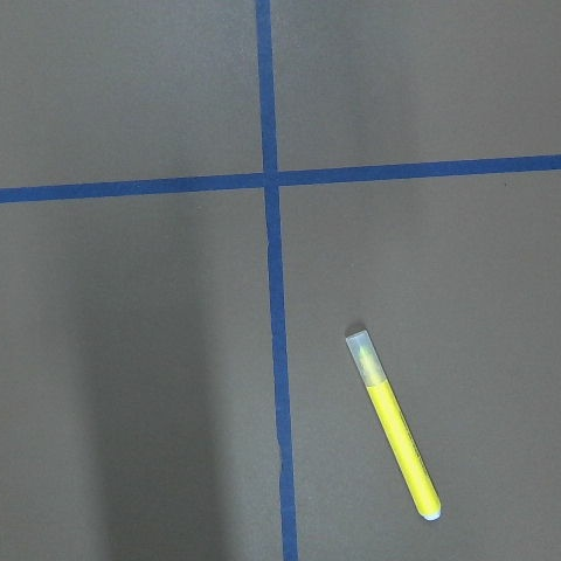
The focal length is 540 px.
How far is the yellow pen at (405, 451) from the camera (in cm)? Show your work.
True size ≈ 13.9 cm
Edge pixels: (356, 333), (434, 519)
Apparent size = √((434 - 356)² + (519 - 333)²) = 202 px
Depth = focal length · true size / apparent size = 540 · 13.9 / 202 = 37.2 cm
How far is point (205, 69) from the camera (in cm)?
37.4
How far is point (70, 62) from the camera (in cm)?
37.6
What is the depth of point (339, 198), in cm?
37.3
